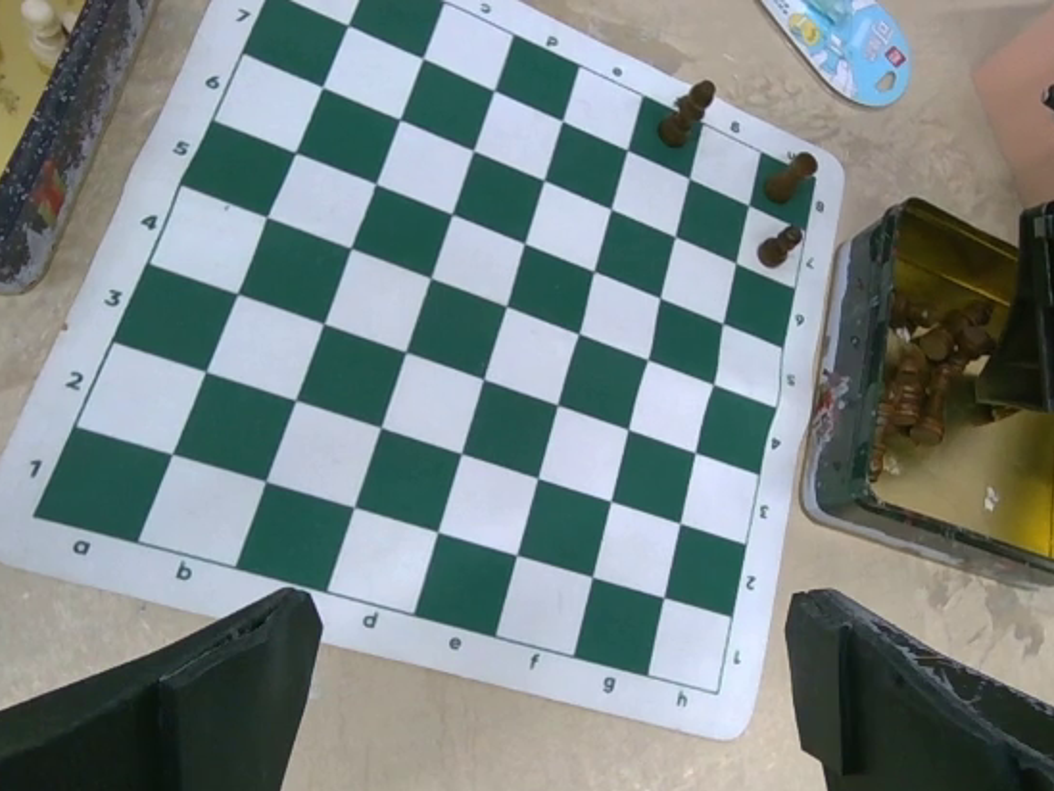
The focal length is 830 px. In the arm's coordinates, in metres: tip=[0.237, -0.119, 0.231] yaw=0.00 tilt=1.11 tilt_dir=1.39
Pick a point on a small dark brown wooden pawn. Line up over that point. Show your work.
Small dark brown wooden pawn: pixel (692, 104)
Where the gripper would land: (410, 649)
Offset right in the image: about 0.118 m
Offset up in the image: about 0.267 m
Image right, in the arm's axes = (cos(yaw), sin(yaw)) = (cos(0.00), sin(0.00)) = (1.000, 0.000)
Image up, in the arm's axes = (-sin(yaw), cos(yaw)) = (0.000, 1.000)
Move = offset right * image right + offset up * image up = 0.118 * (1.000, 0.000) + 0.267 * (0.000, 1.000) = (0.118, 0.267) m
Target = tip + move = (0.237, -0.119) + (0.118, 0.267) = (0.355, 0.148) m
Distance to move = sqrt(0.118^2 + 0.267^2) = 0.292 m
Lined up to begin with (within 0.02 m)? 0.292 >= 0.02, so no
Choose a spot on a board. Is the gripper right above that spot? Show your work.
Board: pixel (421, 394)
Where the gripper would land: (410, 649)
Offset right in the image: about -0.002 m
Offset up in the image: about 0.111 m
Image right, in the arm's axes = (cos(yaw), sin(yaw)) = (cos(0.00), sin(0.00)) = (1.000, 0.000)
Image up, in the arm's axes = (-sin(yaw), cos(yaw)) = (0.000, 1.000)
Move = offset right * image right + offset up * image up = -0.002 * (1.000, 0.000) + 0.111 * (0.000, 1.000) = (-0.002, 0.111) m
Target = tip + move = (0.237, -0.119) + (-0.002, 0.111) = (0.235, -0.008) m
Distance to move = sqrt((-0.002)^2 + 0.111^2) = 0.111 m
Lined up (within 0.02 m)? 0.111 >= 0.02, so no
